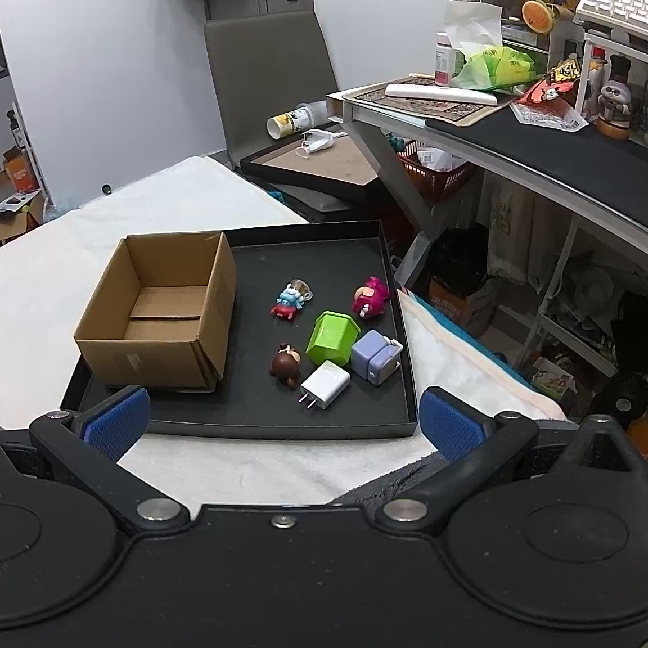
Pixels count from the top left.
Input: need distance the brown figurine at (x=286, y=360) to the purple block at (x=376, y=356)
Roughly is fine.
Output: Roughly 4 in.
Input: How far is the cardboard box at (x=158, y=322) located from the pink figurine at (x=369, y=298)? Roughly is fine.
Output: Roughly 11 in.
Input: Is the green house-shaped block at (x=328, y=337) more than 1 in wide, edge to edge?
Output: Yes.
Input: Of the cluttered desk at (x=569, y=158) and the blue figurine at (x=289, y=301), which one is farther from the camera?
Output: The blue figurine.
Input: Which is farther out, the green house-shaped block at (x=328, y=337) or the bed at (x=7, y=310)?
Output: The bed.
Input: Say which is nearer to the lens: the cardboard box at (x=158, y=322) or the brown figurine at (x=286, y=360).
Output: The brown figurine.
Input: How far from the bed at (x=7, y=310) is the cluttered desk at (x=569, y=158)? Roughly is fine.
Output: Roughly 34 in.
